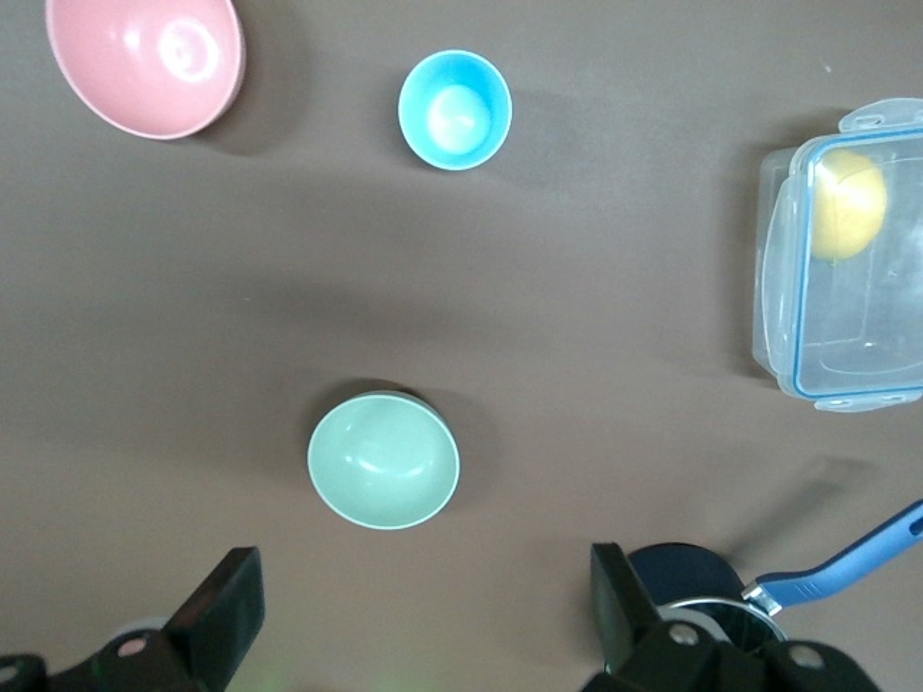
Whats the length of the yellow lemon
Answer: 8.2 centimetres
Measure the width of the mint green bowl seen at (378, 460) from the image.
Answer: 13.2 centimetres
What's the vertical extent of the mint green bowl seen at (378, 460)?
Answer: 4.1 centimetres
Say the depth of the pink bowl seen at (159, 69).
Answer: 43.6 centimetres
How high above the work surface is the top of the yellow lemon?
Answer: 5.4 centimetres
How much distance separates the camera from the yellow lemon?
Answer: 41.4 centimetres
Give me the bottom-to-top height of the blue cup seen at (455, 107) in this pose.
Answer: 4.0 centimetres
